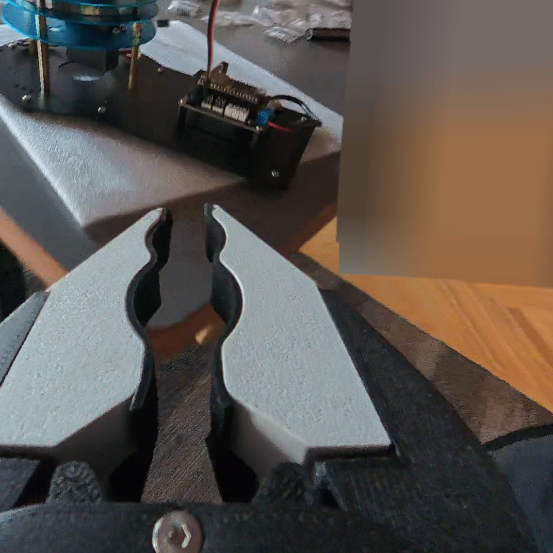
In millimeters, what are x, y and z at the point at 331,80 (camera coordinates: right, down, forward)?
(57, -227, 487)

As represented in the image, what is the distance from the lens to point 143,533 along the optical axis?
0.166 ft

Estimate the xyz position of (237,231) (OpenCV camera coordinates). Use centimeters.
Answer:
(-1.2, -1.3, 11.6)

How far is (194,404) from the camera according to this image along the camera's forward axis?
4.197ft

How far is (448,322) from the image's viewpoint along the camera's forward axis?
6.231 feet

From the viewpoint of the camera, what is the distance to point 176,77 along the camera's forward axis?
363 mm

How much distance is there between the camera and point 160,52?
0.411 meters

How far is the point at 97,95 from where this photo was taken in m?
0.302

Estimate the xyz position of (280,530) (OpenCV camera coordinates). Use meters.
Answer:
(-0.001, 0.031, 0.054)

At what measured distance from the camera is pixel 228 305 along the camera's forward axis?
10.2cm

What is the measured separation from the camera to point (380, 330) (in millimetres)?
1745

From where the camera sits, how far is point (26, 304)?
83mm
